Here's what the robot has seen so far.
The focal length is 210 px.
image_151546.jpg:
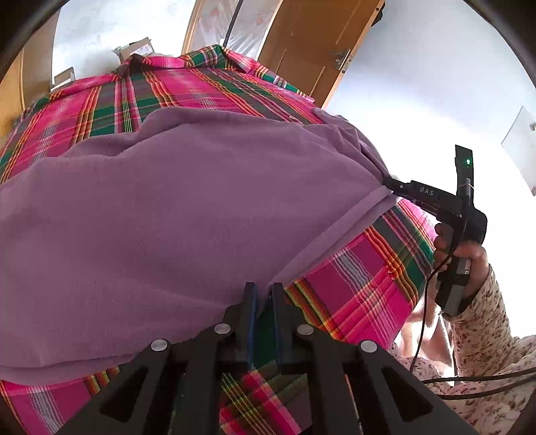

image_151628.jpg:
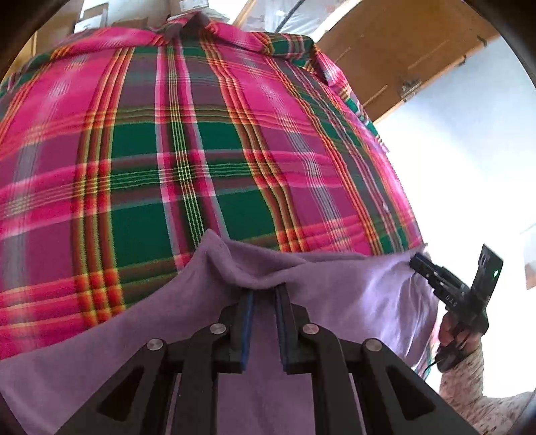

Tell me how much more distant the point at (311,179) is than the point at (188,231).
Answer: 8.0 cm
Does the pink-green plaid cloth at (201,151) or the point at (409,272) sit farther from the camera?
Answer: the point at (409,272)
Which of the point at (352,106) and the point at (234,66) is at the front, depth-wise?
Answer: the point at (234,66)
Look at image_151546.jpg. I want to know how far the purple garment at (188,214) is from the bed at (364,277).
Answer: 15.9 cm
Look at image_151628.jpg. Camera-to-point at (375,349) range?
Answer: 6.2 cm
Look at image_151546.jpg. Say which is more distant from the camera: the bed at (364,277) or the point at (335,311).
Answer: the bed at (364,277)
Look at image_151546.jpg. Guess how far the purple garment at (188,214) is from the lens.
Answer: 13.2 cm
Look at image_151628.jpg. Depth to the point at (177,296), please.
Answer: 10.5 cm
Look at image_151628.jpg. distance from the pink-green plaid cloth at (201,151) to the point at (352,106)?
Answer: 43.8 cm
